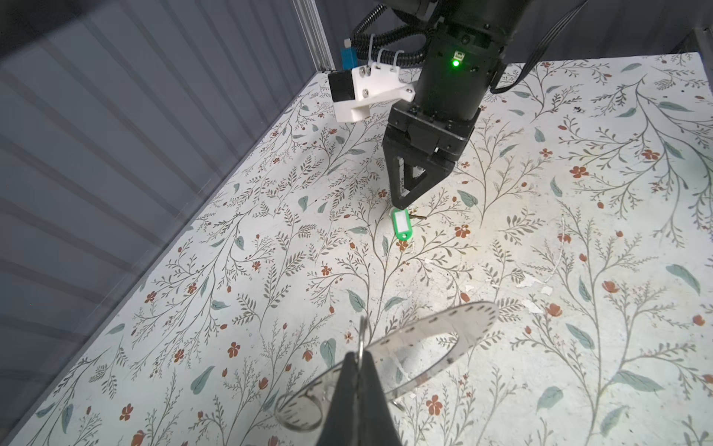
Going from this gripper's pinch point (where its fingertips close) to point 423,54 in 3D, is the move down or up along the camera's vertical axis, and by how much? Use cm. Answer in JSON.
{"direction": "up", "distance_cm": 18.6}

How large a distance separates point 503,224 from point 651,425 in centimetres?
18.7

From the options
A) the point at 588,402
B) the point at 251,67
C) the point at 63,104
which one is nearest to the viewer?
the point at 588,402

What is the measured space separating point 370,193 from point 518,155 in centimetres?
21.5

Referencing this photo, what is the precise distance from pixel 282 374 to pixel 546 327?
0.895ft

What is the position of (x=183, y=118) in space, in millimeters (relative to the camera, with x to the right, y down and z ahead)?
(-318, -180, 458)

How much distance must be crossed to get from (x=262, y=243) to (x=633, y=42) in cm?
71.1

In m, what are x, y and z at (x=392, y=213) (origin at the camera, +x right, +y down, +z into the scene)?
(0.050, -0.013, 0.351)

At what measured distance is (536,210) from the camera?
30.3 centimetres

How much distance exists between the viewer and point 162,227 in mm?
467

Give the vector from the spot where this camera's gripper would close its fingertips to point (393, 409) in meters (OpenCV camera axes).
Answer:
(0.035, 0.112, 0.140)

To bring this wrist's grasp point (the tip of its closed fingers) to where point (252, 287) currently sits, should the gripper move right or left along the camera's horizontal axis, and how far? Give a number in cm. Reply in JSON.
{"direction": "left", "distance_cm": 14.6}

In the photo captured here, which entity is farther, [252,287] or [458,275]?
[252,287]

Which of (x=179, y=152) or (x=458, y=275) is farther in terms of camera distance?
(x=179, y=152)

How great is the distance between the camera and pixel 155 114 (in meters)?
0.421

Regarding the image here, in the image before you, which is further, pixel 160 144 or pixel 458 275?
pixel 160 144

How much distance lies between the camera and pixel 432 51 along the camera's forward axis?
19.5cm

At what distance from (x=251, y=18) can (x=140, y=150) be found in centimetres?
34.3

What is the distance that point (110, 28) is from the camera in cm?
35.6

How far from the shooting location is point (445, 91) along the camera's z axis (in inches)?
7.76

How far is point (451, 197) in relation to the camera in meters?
0.345

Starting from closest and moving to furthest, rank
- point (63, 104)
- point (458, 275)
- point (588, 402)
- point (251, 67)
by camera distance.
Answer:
point (588, 402) → point (458, 275) → point (63, 104) → point (251, 67)

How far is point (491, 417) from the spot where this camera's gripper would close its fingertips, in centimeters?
19.5

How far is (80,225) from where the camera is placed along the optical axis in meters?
0.371

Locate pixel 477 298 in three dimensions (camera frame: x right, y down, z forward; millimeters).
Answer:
(129, 75, 266)

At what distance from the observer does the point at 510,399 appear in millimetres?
216

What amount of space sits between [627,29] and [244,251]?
0.731 m
